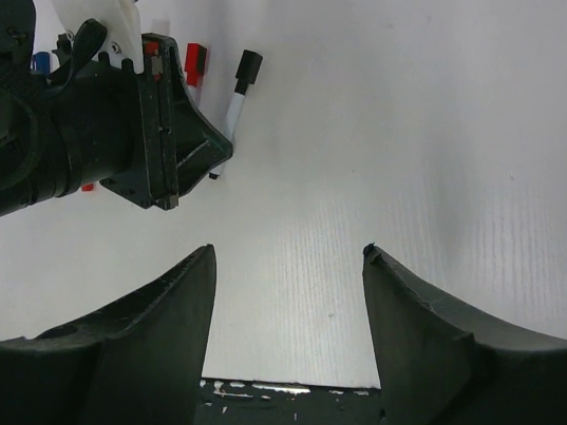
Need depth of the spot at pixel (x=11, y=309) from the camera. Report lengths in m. 0.435
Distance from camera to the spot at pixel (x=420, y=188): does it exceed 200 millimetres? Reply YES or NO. YES.
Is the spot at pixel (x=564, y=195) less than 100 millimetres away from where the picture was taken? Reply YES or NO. NO.
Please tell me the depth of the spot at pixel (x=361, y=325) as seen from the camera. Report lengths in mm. 294
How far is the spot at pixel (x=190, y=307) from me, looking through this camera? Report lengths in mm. 111
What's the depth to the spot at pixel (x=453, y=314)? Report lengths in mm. 85
